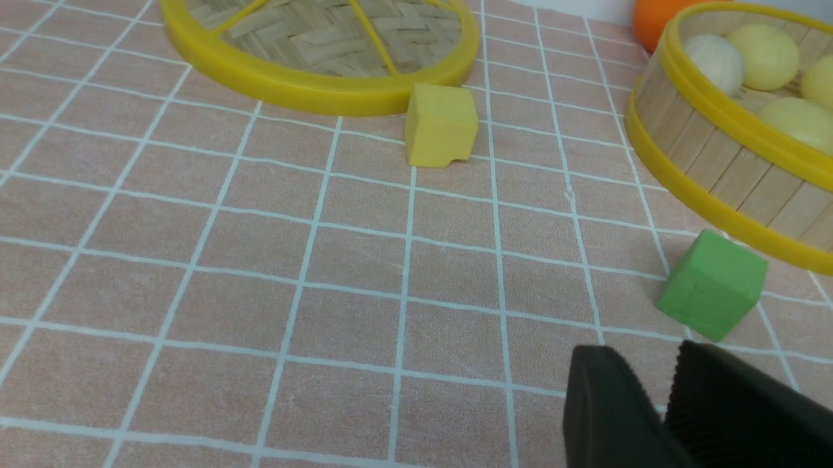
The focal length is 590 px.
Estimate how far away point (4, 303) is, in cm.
24.3
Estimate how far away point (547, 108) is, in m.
0.43
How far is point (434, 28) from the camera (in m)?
0.45
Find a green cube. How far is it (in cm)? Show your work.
Pixel: (712, 286)
Endpoints: (690, 328), (738, 244)
Size in the image = sqrt((738 - 690)**2 + (328 - 244)**2) = 97 px
Actual size ~ 5.0 cm
Distance from the camera = focal length * actual size / size in the image = 590 * 5.0 / 97 = 30.4 cm
